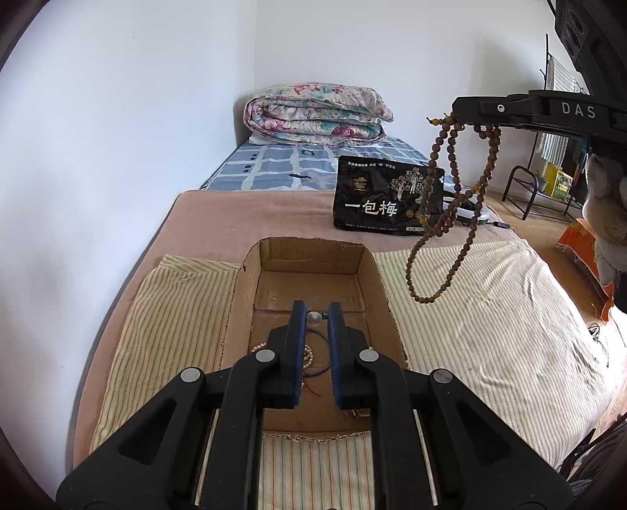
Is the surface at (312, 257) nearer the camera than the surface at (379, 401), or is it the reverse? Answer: surface at (379, 401)
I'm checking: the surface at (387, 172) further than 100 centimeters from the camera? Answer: No.
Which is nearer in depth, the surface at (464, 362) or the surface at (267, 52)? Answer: surface at (464, 362)
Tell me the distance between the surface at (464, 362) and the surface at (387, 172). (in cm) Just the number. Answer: 37.1
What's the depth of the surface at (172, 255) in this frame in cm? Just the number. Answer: 38.3
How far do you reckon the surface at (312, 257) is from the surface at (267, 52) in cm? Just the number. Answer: 152.2
